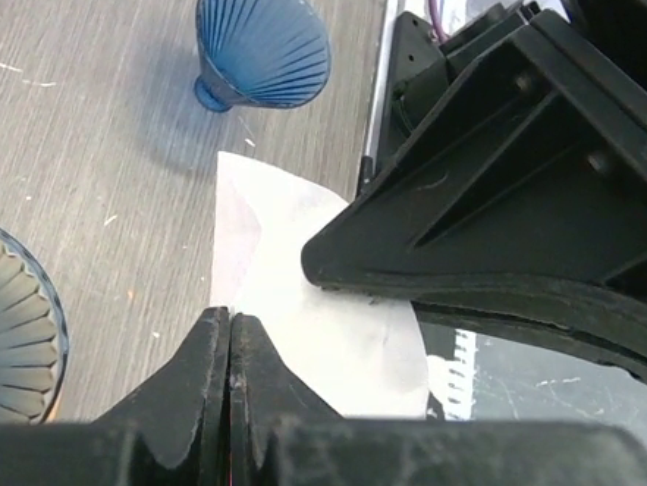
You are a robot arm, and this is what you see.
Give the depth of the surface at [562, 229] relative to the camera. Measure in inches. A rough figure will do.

approx. 5 inches

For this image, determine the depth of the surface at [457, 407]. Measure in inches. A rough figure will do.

approx. 20 inches

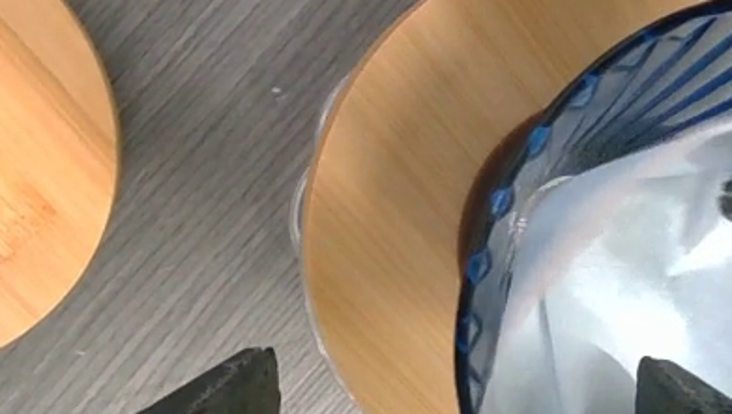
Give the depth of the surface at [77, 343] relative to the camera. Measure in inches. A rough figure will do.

approx. 10 inches

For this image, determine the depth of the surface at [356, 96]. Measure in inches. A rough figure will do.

approx. 6 inches

